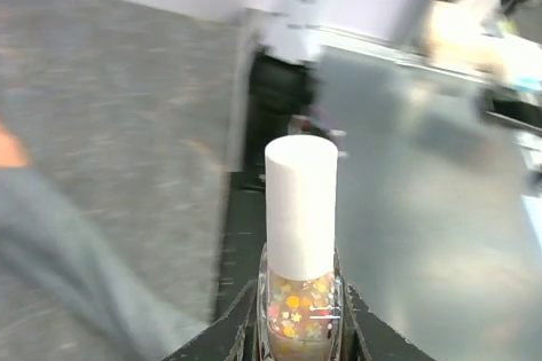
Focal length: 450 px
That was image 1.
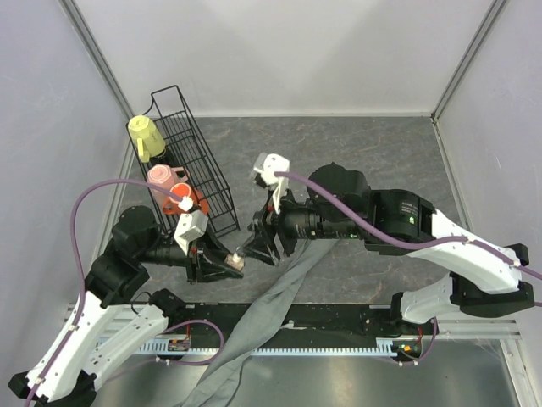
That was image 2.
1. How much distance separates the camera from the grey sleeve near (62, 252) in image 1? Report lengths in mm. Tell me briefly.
Looks like 408mm.
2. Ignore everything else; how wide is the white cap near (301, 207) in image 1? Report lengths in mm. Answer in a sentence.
I'd estimate 16mm.
